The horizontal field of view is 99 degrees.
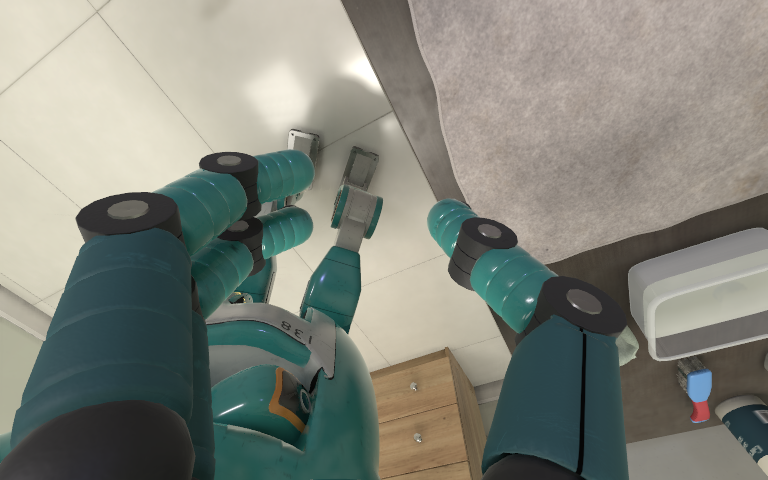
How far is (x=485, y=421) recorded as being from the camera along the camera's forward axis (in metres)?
1.727

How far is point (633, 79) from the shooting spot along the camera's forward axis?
0.303m

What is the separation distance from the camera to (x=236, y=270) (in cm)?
10.1

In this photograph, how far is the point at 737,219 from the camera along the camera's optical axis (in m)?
0.388

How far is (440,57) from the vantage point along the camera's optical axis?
11.53 inches

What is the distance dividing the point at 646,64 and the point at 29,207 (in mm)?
1832

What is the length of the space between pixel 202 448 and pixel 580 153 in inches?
15.37

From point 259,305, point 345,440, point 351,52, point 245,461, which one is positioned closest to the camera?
point 245,461

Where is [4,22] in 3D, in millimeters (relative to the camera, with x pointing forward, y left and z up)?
(911, 1051, 602)

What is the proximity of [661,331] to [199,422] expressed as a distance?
1.854 ft

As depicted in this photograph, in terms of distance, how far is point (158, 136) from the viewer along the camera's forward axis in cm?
108.6

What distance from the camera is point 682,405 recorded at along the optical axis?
24.18 inches

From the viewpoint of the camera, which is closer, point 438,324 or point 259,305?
point 259,305

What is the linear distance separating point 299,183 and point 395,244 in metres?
1.217

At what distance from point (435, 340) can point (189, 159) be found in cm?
132.4

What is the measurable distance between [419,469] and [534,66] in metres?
1.450

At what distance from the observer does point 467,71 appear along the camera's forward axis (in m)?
0.299

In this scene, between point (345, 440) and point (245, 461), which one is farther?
point (345, 440)

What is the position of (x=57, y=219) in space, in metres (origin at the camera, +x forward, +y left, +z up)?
(1.268, 1.258, 0.079)

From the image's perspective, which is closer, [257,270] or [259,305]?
[257,270]

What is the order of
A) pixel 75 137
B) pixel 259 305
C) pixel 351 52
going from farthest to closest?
pixel 75 137 > pixel 351 52 > pixel 259 305

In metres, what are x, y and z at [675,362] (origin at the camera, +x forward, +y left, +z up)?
(0.542, -0.480, -0.202)

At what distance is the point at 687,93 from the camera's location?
1.015 ft
